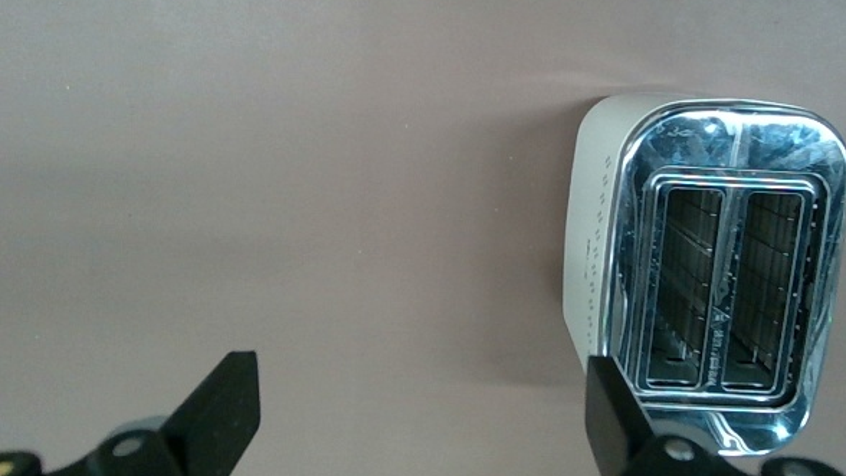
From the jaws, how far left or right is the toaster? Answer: 17.7 cm right
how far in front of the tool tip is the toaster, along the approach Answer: 21.2 cm
